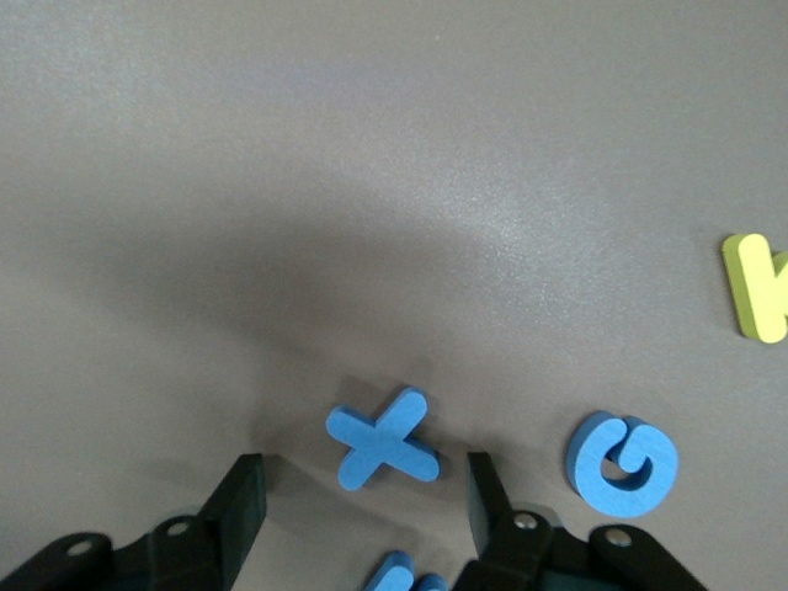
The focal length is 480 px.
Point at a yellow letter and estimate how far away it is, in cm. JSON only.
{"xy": [756, 276], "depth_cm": 13.8}
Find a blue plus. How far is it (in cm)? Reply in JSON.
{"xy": [378, 442], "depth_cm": 14.4}
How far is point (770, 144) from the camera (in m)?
0.141
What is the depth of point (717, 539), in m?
0.153
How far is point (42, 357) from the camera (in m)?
0.148
